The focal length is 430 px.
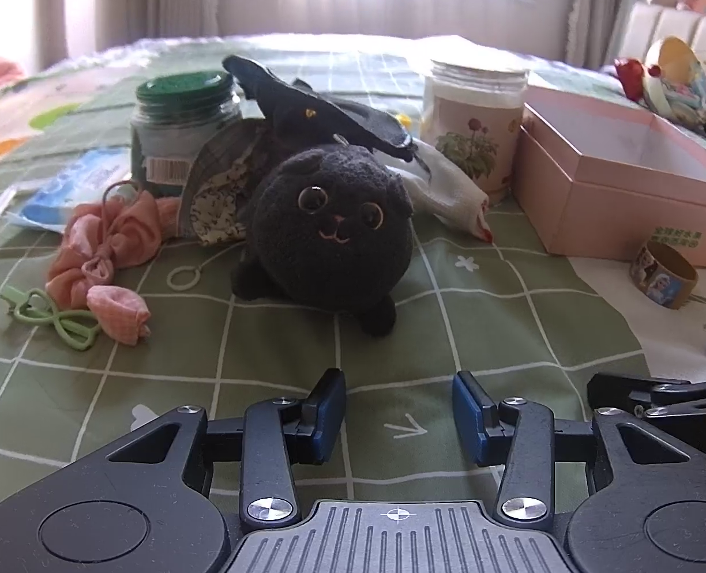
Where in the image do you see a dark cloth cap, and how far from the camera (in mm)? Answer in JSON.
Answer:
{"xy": [314, 115], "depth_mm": 194}

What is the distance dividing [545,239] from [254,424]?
22.2 cm

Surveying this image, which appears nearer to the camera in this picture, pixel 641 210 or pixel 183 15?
pixel 641 210

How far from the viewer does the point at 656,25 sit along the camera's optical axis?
93.7 centimetres

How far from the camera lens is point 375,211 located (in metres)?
0.152

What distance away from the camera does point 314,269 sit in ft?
0.501

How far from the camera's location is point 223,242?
23.1 centimetres

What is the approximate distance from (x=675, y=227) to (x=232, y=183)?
28.6 centimetres

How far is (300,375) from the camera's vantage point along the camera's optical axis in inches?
6.58

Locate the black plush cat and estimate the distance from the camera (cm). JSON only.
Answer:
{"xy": [332, 240], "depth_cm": 15.0}

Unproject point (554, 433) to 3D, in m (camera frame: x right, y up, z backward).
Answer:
(0.046, -0.034, -0.088)

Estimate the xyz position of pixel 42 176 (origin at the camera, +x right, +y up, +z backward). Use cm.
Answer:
(-28.1, 9.5, -30.3)

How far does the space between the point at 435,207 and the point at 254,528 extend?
21.6 centimetres

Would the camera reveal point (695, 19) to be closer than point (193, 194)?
No

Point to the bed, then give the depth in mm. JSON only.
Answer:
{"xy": [279, 349], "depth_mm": 178}

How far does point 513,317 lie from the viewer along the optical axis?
196 millimetres

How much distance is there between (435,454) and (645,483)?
0.091 meters

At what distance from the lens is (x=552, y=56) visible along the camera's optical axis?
1879 millimetres

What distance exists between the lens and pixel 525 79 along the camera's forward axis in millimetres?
254

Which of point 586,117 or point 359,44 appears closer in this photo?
point 586,117
